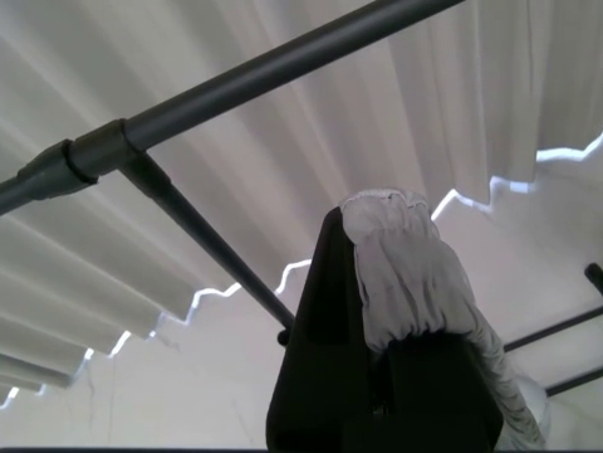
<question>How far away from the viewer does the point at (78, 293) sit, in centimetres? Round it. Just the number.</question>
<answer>136</answer>
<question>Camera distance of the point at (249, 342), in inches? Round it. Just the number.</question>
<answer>58</answer>
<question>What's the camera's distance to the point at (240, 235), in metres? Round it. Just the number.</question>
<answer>1.34</answer>
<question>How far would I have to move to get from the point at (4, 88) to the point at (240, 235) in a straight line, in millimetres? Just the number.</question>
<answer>711</answer>
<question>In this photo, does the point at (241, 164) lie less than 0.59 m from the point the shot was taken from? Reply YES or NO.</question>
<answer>NO</answer>
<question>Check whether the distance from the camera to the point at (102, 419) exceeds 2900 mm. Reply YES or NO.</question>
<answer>NO</answer>
